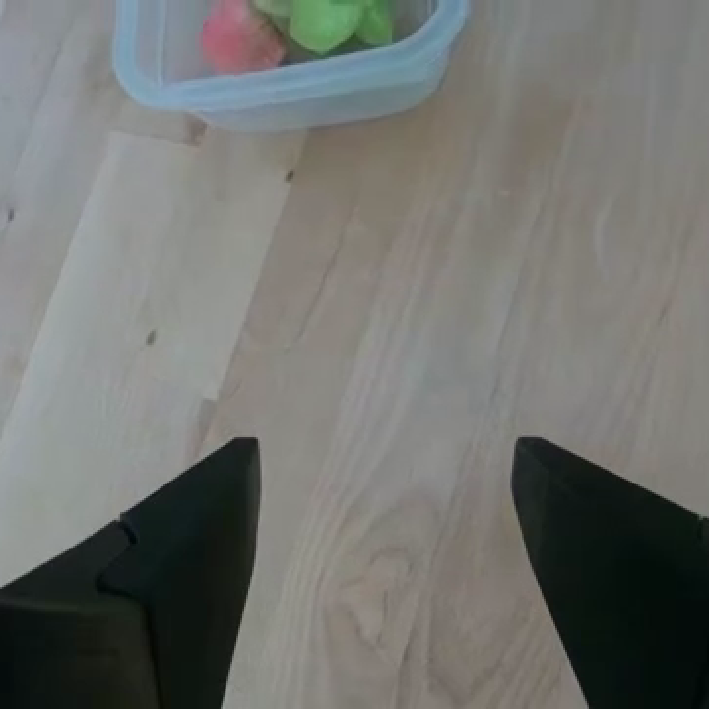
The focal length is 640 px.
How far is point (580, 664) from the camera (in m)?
0.086
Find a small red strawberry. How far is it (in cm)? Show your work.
Pixel: (243, 48)
Edges: (201, 36), (280, 36)
Apparent span = 280 − 201 = 79 px
Actual span ≈ 2.9 cm
Depth = focal length × actual span ÷ apparent span = 640 × 2.9 ÷ 79 = 23.5 cm
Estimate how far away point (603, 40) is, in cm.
22.0
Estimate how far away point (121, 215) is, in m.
0.271
